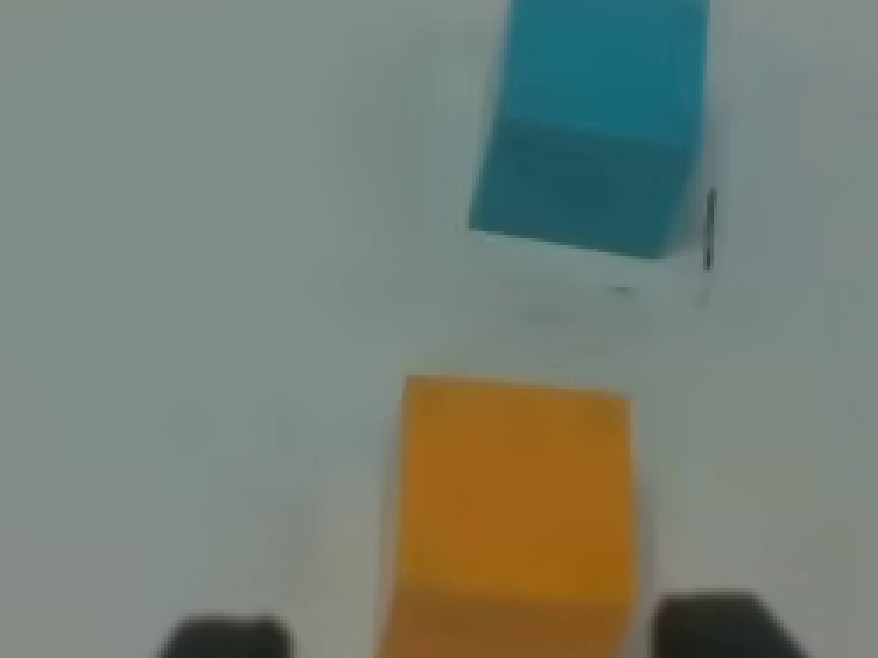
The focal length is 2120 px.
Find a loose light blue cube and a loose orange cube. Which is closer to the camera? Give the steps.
Loose light blue cube: at (592, 110), depth ≈ 41.1 cm
Loose orange cube: at (512, 537), depth ≈ 35.0 cm
Compare the depths: 35.0 < 41.1
Closer: loose orange cube
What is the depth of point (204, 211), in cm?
43.5
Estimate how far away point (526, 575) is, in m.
0.35
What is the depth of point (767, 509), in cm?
40.7
